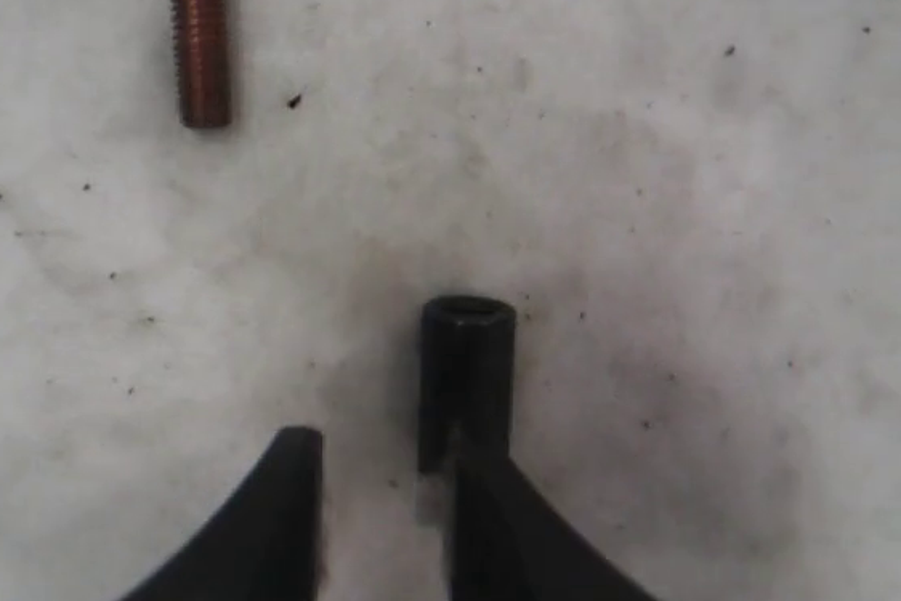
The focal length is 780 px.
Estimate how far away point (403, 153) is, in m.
0.149
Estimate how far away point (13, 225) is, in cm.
14.3
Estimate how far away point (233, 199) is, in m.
0.147
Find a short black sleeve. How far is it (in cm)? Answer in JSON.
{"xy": [465, 375], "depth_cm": 14.4}
